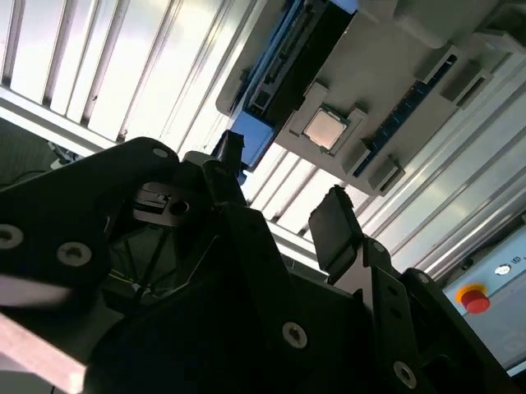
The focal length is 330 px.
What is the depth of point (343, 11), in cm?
15.0
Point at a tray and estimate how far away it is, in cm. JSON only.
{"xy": [386, 73], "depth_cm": 30.2}
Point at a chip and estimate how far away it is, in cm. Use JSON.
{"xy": [325, 129], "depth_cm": 32.4}
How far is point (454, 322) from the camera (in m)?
0.099
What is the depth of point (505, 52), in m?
0.292
